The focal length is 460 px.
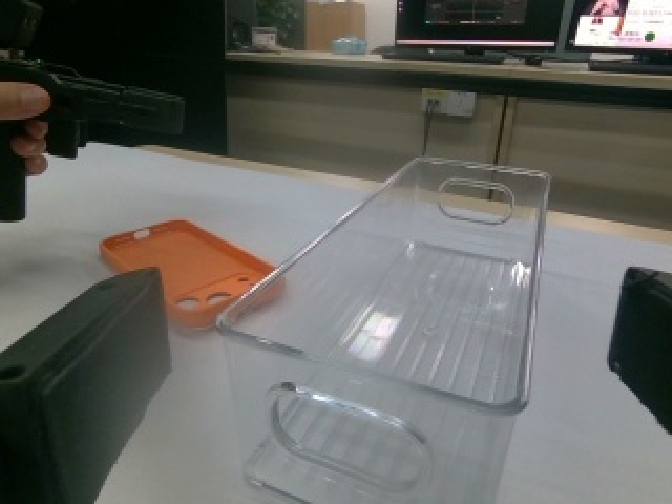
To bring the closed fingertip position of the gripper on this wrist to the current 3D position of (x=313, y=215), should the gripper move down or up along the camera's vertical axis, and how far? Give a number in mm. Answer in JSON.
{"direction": "up", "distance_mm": 42}

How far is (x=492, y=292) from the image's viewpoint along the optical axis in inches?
12.27

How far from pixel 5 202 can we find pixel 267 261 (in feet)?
0.595

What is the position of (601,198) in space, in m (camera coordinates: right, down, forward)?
(0.833, -0.168, 1.405)

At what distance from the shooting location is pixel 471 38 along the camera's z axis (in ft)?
5.573

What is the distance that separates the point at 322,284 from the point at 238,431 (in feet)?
0.268

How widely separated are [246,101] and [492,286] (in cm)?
163.5

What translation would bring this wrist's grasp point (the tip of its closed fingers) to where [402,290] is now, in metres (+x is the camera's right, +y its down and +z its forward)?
(0.034, 0.021, 0.203)

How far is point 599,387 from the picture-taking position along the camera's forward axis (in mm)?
231

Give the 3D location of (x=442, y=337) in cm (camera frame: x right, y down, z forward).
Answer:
(6.3, 5.0, 26.8)

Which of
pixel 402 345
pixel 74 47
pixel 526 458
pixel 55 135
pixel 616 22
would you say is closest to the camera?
pixel 526 458

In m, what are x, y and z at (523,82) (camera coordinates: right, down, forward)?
(0.429, -0.386, 1.027)

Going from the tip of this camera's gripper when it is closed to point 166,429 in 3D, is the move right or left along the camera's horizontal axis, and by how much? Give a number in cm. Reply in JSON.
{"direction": "left", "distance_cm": 8.7}

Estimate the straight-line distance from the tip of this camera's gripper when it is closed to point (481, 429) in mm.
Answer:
53

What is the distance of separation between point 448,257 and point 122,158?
0.473 metres

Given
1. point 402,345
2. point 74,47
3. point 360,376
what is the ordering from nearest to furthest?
point 360,376
point 402,345
point 74,47

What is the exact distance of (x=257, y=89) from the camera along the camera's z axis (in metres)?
1.727

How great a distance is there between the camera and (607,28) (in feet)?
4.819

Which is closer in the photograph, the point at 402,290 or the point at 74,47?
the point at 402,290

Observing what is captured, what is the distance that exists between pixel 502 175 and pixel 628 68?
56.45 inches

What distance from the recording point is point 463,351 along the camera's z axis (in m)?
0.255

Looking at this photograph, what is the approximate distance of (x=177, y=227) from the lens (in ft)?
1.295

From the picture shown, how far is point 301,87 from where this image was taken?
1653 mm

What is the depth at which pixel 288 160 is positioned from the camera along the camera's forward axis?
1794mm

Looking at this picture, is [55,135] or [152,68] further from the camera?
[152,68]

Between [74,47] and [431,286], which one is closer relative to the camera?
[431,286]

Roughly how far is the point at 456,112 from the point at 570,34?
51.3cm
